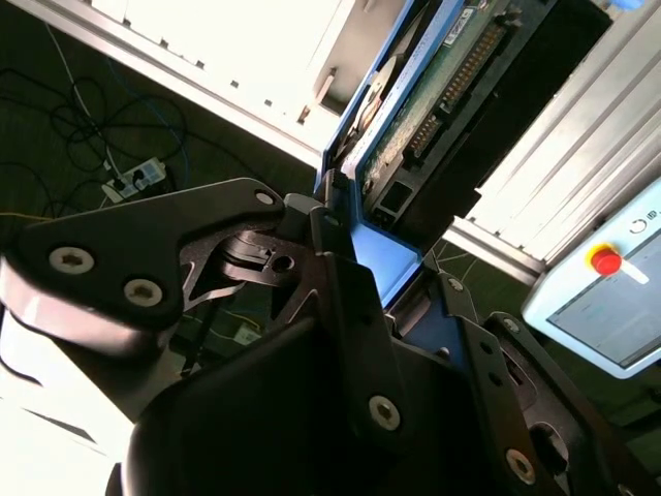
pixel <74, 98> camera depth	1250 millimeters
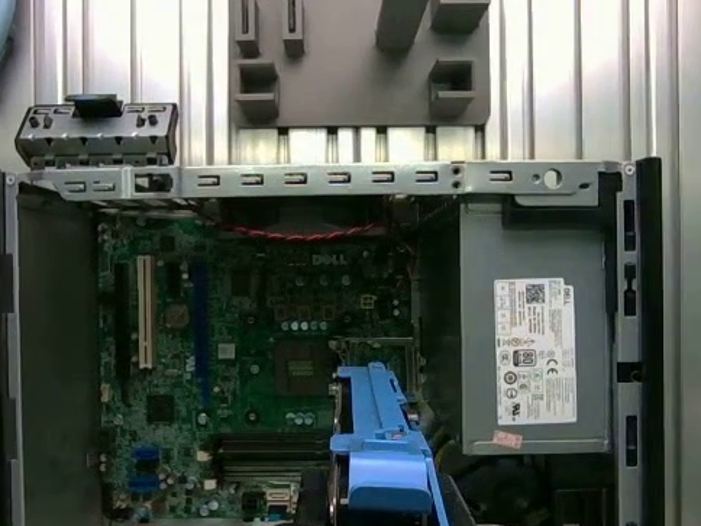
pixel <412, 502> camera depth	119 millimeters
